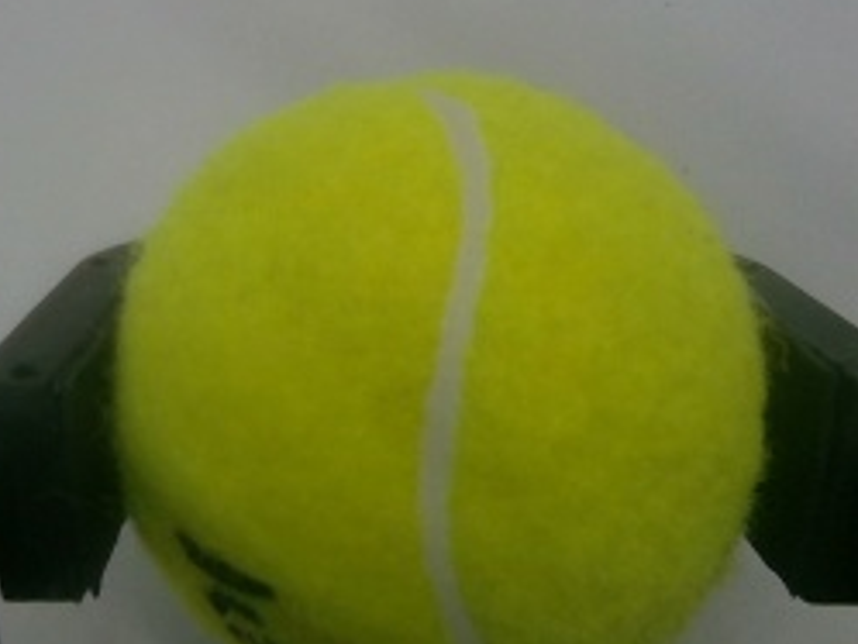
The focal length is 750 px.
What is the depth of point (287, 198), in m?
0.067
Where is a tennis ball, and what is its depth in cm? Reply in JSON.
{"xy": [442, 394], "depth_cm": 5.9}
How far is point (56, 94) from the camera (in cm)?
14.6
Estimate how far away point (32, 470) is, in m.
0.067
